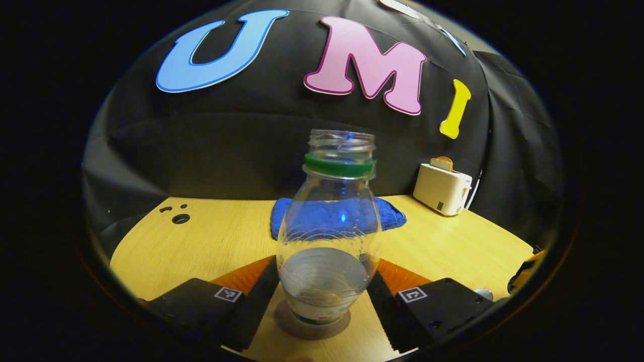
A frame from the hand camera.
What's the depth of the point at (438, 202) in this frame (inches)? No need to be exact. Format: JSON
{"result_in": 17}
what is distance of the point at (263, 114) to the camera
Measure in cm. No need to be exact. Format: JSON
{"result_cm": 31}
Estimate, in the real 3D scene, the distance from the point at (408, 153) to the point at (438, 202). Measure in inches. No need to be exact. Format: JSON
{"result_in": 8}
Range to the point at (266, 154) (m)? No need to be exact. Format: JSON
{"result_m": 0.36}
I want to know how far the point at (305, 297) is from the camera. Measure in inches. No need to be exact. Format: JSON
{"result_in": 3}
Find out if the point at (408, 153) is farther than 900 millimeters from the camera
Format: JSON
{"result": false}
